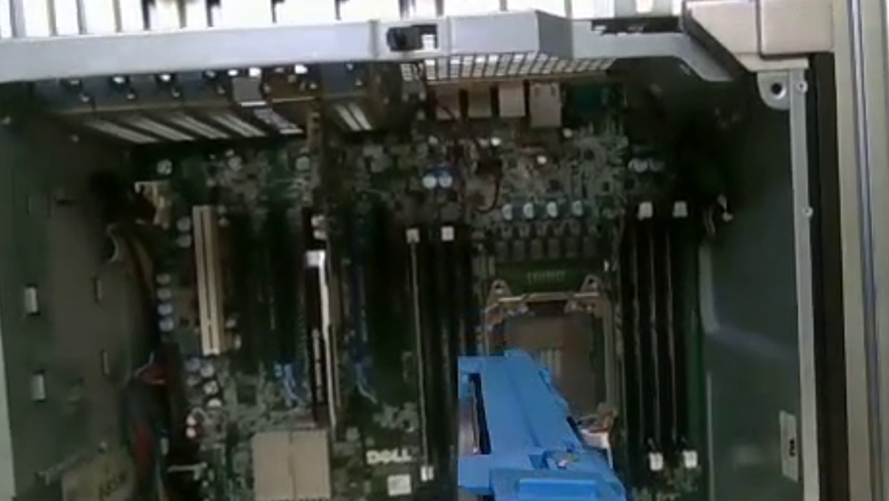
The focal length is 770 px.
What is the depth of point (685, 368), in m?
0.464
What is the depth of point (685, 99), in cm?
39.9
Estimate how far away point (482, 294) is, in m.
0.458
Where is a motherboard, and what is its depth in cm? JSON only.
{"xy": [335, 256], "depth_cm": 39.5}
